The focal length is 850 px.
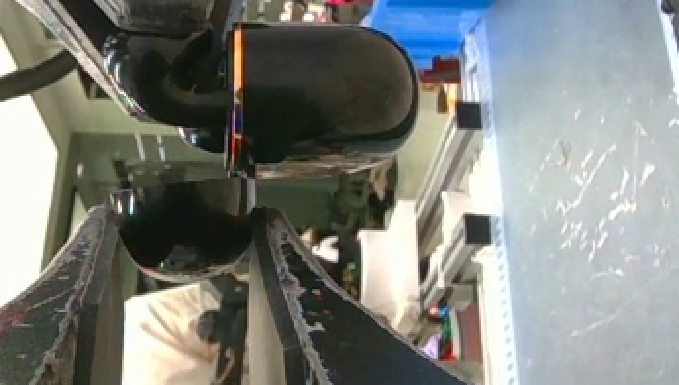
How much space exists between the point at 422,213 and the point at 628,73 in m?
0.576

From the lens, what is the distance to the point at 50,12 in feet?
0.488

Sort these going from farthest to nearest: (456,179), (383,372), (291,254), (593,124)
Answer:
(456,179) → (593,124) → (291,254) → (383,372)

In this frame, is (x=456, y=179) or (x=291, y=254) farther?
(x=456, y=179)

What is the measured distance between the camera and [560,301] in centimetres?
62.8

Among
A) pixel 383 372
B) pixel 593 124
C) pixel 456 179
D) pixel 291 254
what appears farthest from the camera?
pixel 456 179

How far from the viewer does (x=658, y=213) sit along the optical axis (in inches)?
18.83

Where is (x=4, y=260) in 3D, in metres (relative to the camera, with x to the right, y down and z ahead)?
(-1.733, 0.357, 4.251)

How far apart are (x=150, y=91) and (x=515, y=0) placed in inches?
26.22

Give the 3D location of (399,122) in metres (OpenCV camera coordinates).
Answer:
(0.009, -0.012, 0.141)

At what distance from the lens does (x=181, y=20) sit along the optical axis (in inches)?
4.72

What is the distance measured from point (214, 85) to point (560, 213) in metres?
0.527

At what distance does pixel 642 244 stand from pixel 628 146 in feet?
0.190

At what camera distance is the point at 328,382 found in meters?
0.079

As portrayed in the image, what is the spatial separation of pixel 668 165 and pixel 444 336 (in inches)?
24.27

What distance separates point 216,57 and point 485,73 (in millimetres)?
736

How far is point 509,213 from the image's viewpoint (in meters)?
0.755

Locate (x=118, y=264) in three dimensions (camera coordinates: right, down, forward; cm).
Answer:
(-3.1, 1.0, 11.8)

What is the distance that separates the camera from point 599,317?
0.559 m

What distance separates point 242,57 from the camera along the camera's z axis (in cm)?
13.2

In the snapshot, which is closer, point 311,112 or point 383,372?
point 383,372

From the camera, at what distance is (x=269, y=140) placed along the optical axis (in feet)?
0.445
